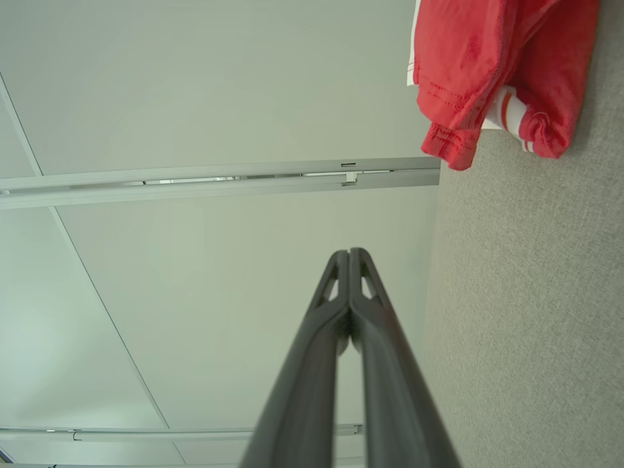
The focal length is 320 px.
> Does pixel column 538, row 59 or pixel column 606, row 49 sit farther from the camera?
pixel column 538, row 59
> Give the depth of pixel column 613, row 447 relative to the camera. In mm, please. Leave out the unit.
128
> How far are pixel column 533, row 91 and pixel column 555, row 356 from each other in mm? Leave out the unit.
137
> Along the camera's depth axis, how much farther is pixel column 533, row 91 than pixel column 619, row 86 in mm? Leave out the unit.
29
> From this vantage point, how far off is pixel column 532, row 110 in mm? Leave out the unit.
135
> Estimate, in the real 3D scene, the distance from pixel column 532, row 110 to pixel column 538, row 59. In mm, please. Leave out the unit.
22
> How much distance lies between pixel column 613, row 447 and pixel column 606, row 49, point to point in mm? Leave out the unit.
173
